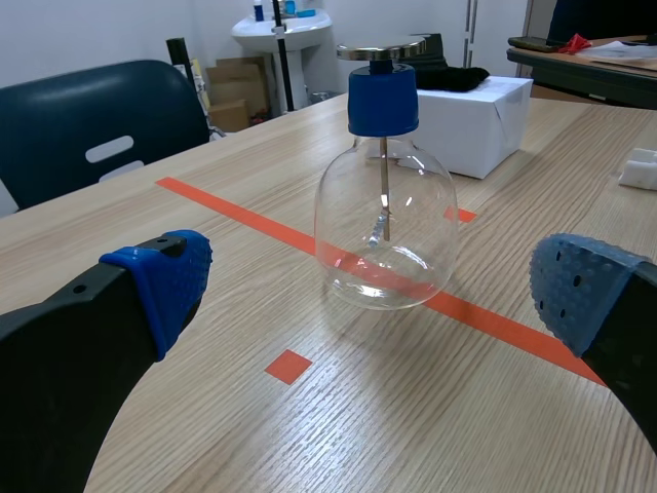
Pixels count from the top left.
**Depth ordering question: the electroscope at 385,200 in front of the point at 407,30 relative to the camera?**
Yes.

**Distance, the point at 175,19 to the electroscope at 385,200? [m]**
2.41 m.

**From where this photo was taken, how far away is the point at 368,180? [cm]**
22 cm.

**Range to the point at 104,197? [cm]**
46 cm.

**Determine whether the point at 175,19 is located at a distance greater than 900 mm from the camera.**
Yes.

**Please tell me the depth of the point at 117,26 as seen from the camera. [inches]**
74 in.

